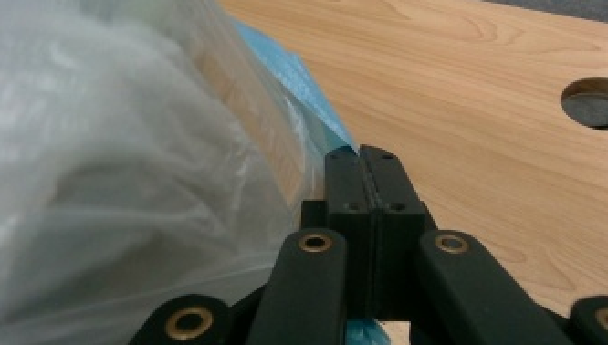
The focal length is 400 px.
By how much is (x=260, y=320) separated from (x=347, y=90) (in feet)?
0.940

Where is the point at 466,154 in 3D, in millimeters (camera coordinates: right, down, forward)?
(108, -12, 258)

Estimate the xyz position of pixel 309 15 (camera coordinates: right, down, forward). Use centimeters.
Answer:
(0.6, -16.2, 40.3)

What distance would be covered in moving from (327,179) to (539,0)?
1.476 metres

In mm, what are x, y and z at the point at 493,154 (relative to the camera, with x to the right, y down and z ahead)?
(124, -12, 253)

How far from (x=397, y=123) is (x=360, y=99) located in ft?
0.131

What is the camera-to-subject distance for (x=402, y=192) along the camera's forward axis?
0.280 feet

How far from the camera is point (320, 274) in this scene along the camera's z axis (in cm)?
6.2

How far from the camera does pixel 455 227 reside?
232 millimetres

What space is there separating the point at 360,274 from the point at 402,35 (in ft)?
1.025

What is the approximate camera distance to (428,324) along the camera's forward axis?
0.225 feet

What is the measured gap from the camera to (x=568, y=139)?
244 mm

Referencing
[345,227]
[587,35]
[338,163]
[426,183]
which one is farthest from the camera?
[587,35]

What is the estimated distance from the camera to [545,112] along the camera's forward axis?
26.0cm

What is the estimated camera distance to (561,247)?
20.9cm

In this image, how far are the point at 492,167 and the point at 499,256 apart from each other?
0.200 ft

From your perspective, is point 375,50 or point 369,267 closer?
point 369,267

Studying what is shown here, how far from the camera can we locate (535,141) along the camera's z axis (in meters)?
0.250

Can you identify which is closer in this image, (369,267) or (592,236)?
(369,267)

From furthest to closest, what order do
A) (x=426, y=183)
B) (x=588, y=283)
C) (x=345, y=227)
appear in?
1. (x=426, y=183)
2. (x=588, y=283)
3. (x=345, y=227)

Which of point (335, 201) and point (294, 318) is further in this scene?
point (335, 201)

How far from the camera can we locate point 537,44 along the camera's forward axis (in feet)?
0.975

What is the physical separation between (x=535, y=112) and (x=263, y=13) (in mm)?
292
